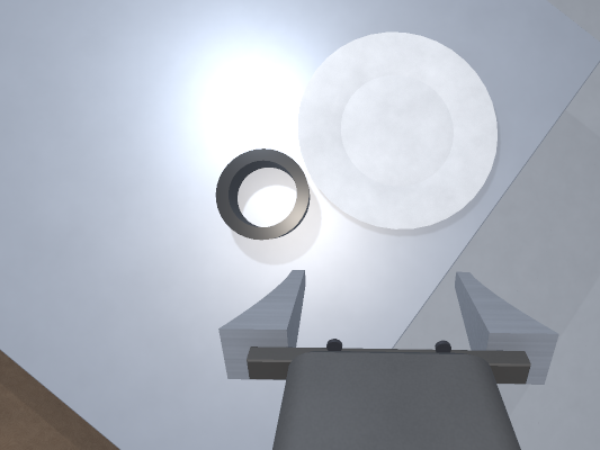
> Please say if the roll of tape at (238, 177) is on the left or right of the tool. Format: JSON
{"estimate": "left"}
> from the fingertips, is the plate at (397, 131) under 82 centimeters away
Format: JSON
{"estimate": true}
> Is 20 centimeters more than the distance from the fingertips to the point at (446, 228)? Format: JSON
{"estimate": false}
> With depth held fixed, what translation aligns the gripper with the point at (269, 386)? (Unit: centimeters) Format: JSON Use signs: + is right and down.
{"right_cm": -11.3, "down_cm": 29.5}
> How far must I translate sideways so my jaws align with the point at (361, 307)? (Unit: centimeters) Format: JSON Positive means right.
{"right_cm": -0.5}
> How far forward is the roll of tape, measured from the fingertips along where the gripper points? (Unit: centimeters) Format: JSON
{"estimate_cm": 27.0}
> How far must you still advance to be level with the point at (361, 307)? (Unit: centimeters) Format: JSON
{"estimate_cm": 22.9}
